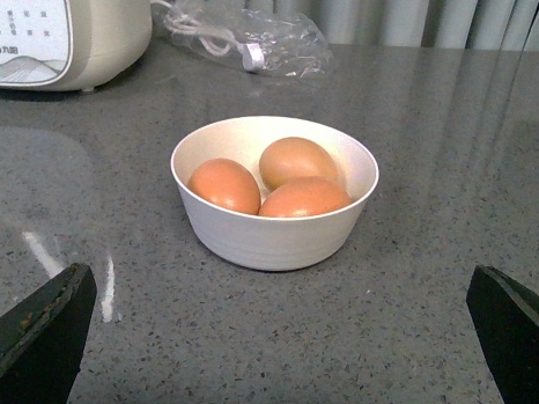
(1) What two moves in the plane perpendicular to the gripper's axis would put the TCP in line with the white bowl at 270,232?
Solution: It's 0.8 cm to the right and 6.5 cm down.
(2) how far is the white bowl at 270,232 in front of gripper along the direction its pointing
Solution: The white bowl at 270,232: 10.3 cm.
